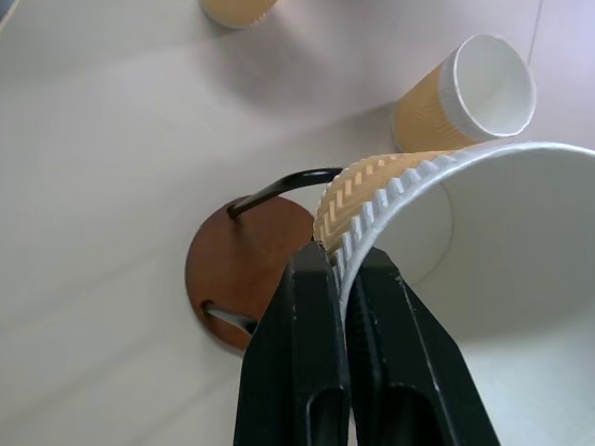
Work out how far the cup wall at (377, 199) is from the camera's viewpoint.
2.9 inches
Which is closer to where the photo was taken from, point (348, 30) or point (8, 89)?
point (8, 89)
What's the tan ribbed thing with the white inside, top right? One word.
Cup
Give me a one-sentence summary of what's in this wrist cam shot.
A black gripper holds the rim of a white-lined tan paper cup above a pale surface, with a round brown disc with black metal bars and more tan cups nearby.
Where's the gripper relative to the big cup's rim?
Jaws on either side of it
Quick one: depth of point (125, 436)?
10.0 inches
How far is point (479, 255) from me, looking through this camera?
5.2 inches
